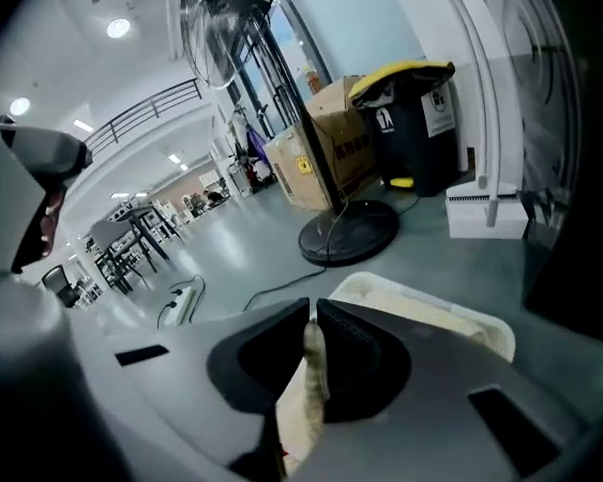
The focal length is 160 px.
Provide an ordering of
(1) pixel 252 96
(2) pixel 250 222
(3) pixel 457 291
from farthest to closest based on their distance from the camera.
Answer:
(1) pixel 252 96, (2) pixel 250 222, (3) pixel 457 291

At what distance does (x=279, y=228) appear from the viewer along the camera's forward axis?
980 mm

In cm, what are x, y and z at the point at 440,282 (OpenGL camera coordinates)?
(32.4, -10.8, -30.4)

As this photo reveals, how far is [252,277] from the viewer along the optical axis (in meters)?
0.666

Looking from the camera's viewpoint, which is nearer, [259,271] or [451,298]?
[451,298]

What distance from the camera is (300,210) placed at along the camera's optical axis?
1.083 metres

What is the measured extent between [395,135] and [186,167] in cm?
599.3

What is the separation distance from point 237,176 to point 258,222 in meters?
2.261

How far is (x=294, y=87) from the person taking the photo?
1.219 ft

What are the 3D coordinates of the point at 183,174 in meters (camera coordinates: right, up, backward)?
(-3.912, 2.061, -4.440)

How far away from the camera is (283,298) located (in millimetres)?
505

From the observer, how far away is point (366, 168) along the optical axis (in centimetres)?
88.0

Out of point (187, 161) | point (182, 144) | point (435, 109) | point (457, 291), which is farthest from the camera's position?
point (187, 161)

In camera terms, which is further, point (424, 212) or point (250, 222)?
point (250, 222)

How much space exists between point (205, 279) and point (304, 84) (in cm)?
202.9

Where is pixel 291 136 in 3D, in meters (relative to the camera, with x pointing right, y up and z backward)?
(-0.052, 0.483, -0.661)

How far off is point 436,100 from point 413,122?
0.145 metres

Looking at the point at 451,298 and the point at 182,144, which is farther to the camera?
the point at 182,144

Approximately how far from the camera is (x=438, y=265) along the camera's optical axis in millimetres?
338

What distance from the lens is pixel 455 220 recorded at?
0.336 meters

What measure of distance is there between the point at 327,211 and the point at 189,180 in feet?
18.809

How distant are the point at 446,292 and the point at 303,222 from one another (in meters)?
0.726

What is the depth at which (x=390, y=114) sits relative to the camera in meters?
0.461
